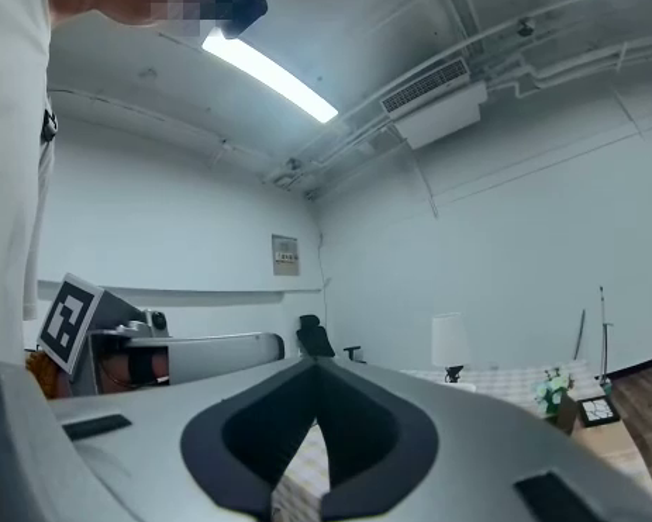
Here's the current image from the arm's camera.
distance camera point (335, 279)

3.0 metres.

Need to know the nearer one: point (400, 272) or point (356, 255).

Point (400, 272).

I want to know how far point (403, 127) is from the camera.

1.8 metres.

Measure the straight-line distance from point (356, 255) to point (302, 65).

2.2 metres.

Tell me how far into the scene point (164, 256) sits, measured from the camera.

1.7 metres.

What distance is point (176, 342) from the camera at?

0.1 metres.

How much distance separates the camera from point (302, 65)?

1.5 metres.

